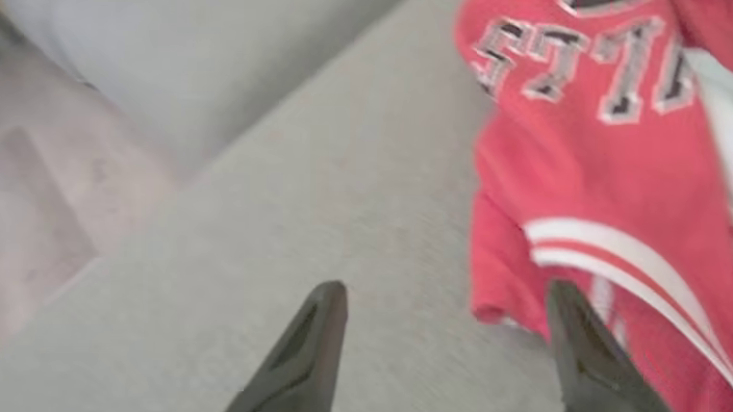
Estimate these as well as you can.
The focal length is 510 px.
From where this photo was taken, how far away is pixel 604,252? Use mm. 143 millimeters
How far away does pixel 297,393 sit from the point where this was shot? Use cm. 7.8 centimeters
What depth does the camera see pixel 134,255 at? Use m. 0.374 meters
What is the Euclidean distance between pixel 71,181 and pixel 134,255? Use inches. 52.5 inches
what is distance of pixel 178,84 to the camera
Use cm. 68.2 centimeters
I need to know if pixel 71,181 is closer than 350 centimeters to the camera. Yes
